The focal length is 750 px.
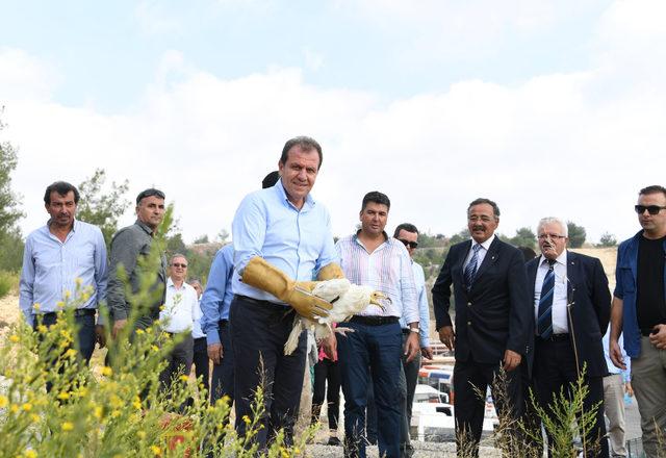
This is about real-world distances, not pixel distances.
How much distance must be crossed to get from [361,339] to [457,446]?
1070mm

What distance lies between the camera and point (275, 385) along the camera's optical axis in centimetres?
434

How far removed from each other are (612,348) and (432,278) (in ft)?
232

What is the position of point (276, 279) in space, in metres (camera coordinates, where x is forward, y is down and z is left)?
(4.03, 0.27, 0.30)

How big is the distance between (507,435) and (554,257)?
6.36ft

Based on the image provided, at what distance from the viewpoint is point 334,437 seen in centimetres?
826

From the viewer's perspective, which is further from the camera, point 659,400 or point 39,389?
point 659,400

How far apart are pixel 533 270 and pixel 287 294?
316 centimetres

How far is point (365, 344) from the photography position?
5.87 m

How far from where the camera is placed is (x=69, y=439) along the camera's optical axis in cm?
139

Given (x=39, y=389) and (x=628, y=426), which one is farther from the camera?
(x=628, y=426)

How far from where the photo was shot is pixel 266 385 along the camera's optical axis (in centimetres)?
407

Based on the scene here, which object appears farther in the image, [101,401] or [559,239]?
[559,239]

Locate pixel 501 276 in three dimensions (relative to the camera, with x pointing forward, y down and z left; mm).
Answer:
(5934, 374, -1327)

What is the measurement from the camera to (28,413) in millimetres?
1531

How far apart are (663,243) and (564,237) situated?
85 centimetres

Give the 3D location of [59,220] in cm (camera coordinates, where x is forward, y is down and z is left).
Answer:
(557, -7, 202)

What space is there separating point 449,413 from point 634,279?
14.7 metres

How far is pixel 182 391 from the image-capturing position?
234 centimetres

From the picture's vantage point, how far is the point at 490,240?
6125 millimetres

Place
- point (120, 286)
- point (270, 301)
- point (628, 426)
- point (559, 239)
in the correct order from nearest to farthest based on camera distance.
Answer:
1. point (270, 301)
2. point (120, 286)
3. point (559, 239)
4. point (628, 426)

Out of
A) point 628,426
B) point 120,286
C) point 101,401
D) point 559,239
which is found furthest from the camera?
point 628,426

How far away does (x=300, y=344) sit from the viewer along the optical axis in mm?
4379
